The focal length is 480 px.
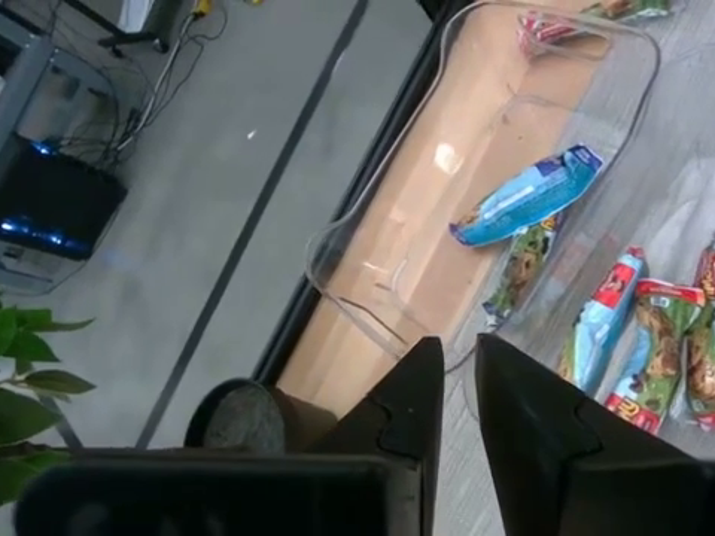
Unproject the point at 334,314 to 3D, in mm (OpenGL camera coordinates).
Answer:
(-22, -48, -494)

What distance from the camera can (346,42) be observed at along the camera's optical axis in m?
1.96

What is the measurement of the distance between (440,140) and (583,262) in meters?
0.20

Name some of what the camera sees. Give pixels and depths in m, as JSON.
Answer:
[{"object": "blue-silver bar", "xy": [531, 194], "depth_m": 0.366}]

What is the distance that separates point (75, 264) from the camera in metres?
2.71

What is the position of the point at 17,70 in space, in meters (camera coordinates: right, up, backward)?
(-1.621, 0.945, -2.451)

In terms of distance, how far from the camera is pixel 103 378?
7.431ft

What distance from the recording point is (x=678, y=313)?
295 millimetres

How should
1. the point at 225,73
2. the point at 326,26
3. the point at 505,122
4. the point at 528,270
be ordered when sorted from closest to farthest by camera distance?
the point at 528,270 → the point at 505,122 → the point at 326,26 → the point at 225,73

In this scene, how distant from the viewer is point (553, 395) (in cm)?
7.1

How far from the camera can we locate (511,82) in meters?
0.45

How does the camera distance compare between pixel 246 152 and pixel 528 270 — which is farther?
pixel 246 152

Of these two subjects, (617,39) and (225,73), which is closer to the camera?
(617,39)

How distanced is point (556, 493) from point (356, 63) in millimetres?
2006

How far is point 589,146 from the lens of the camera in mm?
385

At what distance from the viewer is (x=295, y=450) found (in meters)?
0.36

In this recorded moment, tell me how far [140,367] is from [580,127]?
2.12 m

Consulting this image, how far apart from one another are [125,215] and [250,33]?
1.11 m
